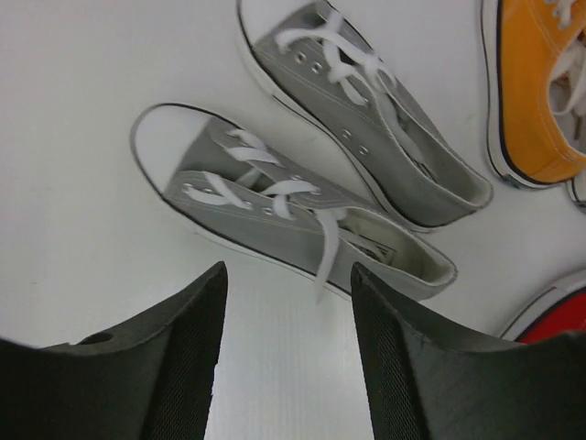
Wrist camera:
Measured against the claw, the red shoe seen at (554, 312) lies right.
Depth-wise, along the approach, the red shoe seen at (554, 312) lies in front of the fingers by 29mm.
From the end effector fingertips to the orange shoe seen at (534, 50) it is 254mm.
